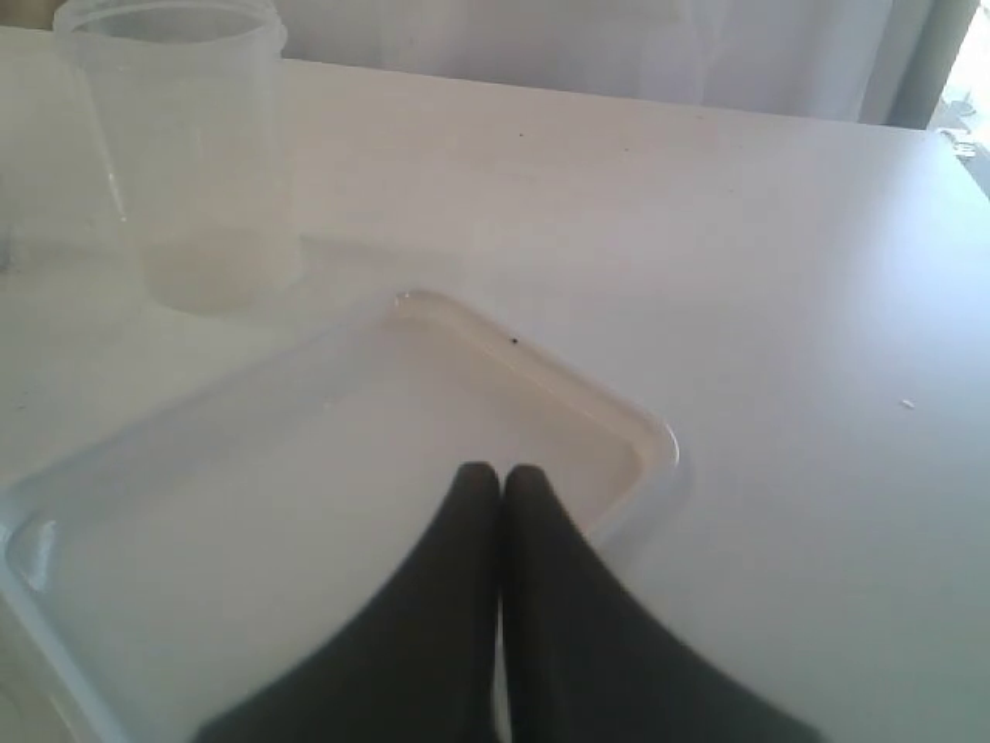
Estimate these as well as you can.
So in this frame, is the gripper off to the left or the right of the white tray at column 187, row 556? right
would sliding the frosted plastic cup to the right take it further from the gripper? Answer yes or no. No.
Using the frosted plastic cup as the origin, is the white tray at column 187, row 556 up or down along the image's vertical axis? down
